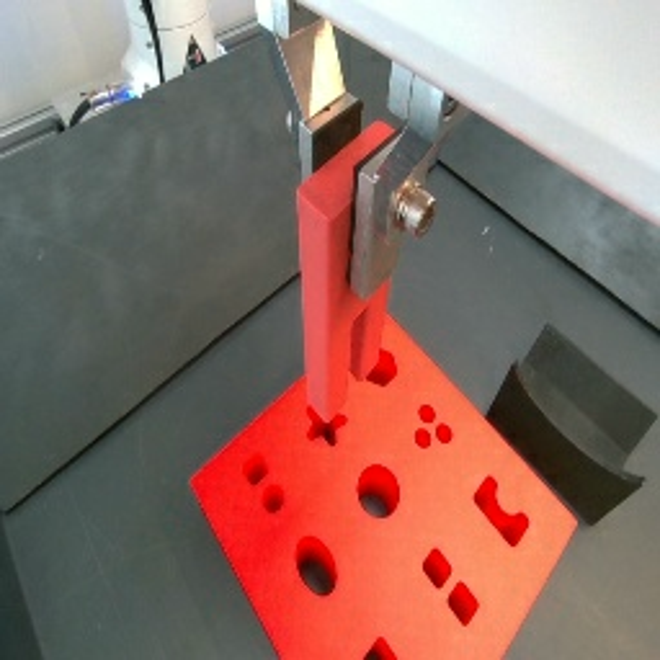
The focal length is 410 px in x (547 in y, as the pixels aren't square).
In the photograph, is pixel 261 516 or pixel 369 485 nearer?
pixel 261 516

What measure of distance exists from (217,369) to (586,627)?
15.40 inches

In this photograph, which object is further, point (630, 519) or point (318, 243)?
point (630, 519)

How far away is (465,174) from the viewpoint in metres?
0.621

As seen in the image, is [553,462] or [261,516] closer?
[261,516]

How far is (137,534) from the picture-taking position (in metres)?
0.367

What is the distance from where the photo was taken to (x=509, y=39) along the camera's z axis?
0.064 metres

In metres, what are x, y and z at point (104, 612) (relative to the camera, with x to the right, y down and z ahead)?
(-0.184, 0.177, 0.337)

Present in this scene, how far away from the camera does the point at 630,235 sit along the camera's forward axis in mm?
498

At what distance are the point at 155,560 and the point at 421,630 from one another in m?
0.230

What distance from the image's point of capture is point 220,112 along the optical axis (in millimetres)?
440

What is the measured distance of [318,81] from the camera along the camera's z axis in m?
0.126

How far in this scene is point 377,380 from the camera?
0.431 meters

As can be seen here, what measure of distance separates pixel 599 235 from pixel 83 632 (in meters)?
0.651

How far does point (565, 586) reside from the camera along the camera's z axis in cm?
35.3

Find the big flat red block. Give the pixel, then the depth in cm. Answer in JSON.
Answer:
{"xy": [271, 529], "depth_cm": 32.2}

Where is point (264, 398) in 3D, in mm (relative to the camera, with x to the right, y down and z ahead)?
(-63, 53, 436)

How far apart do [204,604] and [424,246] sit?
41.3 centimetres
